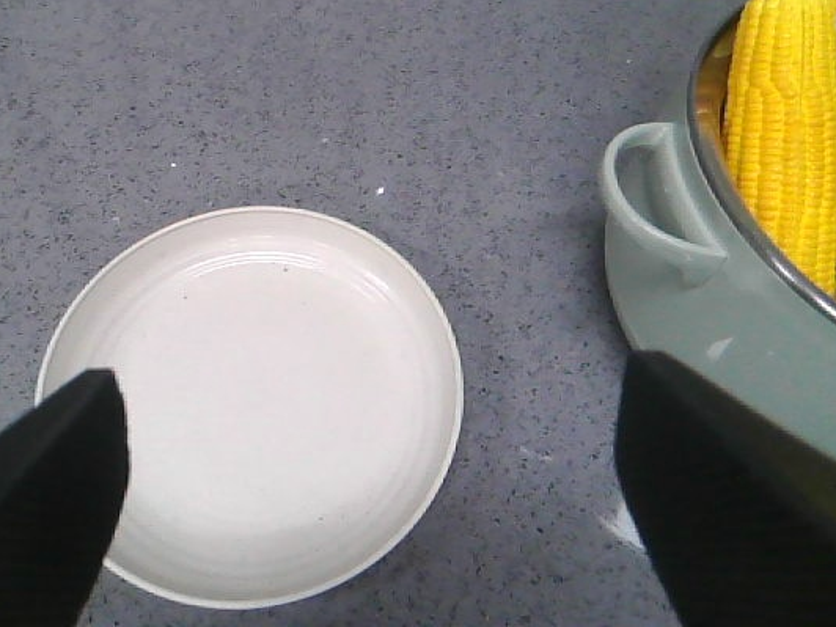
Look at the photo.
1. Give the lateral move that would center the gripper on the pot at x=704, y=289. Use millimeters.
right 139
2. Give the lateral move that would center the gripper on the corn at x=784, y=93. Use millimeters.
right 176
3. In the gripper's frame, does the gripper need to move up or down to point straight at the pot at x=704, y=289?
down
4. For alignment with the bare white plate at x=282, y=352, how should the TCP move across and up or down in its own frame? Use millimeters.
left 40 / down 135
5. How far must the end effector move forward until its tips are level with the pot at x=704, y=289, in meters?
0.183
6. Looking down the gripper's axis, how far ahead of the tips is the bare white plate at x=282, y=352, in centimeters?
23.7
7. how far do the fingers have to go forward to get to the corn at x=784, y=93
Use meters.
0.220
